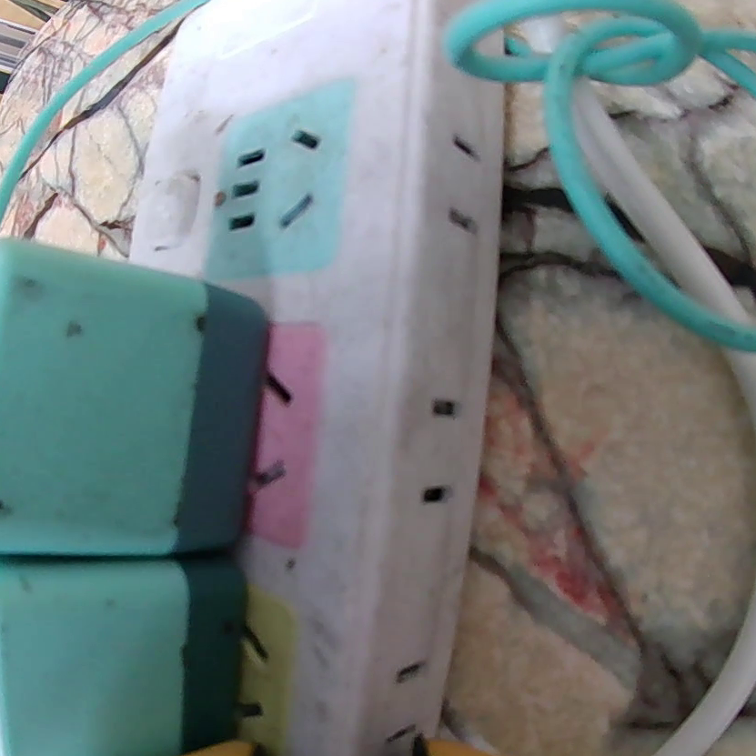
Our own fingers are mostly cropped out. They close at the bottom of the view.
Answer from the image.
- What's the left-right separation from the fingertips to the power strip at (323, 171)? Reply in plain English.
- The lateral move that lines the hand up with the power strip at (323, 171) is 0.6 cm left.
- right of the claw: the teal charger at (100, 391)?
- no
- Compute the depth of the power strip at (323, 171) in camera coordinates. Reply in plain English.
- From where the picture was taken, the power strip at (323, 171) is about 8.9 cm away.
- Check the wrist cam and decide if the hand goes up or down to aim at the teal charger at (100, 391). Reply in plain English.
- The gripper, to aim squarely at the teal charger at (100, 391), must move in the image up.
